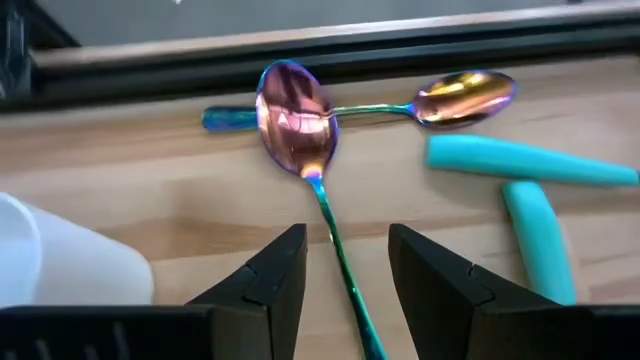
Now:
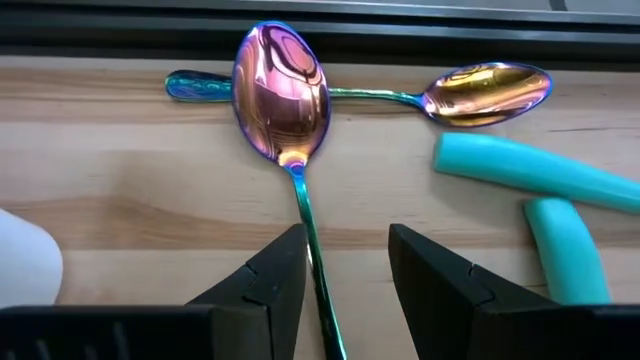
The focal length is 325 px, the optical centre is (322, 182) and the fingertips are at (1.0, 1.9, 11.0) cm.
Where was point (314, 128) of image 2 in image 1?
[326, 146]
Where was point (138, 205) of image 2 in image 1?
[197, 221]
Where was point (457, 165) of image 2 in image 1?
[445, 162]
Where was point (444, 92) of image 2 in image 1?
[428, 101]
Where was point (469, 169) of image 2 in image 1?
[455, 164]
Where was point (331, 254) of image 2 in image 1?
[352, 243]
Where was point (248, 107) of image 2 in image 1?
[274, 137]
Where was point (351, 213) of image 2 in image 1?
[363, 209]
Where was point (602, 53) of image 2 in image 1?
[564, 49]
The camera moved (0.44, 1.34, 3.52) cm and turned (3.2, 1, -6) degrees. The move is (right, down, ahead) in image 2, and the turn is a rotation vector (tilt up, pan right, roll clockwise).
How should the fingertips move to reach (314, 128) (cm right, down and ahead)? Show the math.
Match in image 1: (326, 146)
Lens distortion: small
Corrected for the turn = (326, 146) rotated by (-3.2, -1, 6) degrees = (323, 165)
Parallax in y = 165 - 128 = 37 px
Pixels from centre = 165 - 182 = -17 px
Depth = (focal length · move down - pixels from centre · move ahead) / parallax = (325 · 1.34 - (-17) · 3.52) / 37 = (435.5 - (-59.84)) / 37 = 495.34 / 37 = 13.4 cm
Right of the camera = (x - centre x) · depth / focal length = (314 - 322) · 13.4 / 325 = -0.3 cm
Down from the camera = (y - centre y) · depth / focal length = (128 - 182) · 13.4 / 325 = -2.2 cm
Offset = (right, down, depth) - fingertips = (-0.3, -2.2, 13.4) - (1.0, 1.9, 11.0) = (-1.3, -4.1, 2.4) cm
Would closing now pinch that exact spot? no
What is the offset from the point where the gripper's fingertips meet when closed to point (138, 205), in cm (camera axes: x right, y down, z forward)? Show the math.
Match in image 1: (197, 221)
Lens distortion: small
Corrected for the turn = (197, 221) rotated by (-3.2, -1, 6) degrees = (185, 226)
Parallax in x = 185 - 138 = 47 px
Pixels from centre = 185 - 322 = -137 px
Depth = (focal length · move right - pixels from centre · move ahead) / parallax = (325 · 0.44 - (-137) · 3.52) / 47 = (143 - (-482.24)) / 47 = 625.24 / 47 = 13.3 cm
Right of the camera = (x - centre x) · depth / focal length = (138 - 322) · 13.3 / 325 = -7.5 cm
Down from the camera = (y - centre y) · depth / focal length = (205 - 182) · 13.3 / 325 = 0.9 cm
Offset = (right, down, depth) - fingertips = (-7.5, 0.9, 13.3) - (1.0, 1.9, 11.0) = (-8.5, -1.0, 2.3) cm
Would closing now pinch that exact spot? no
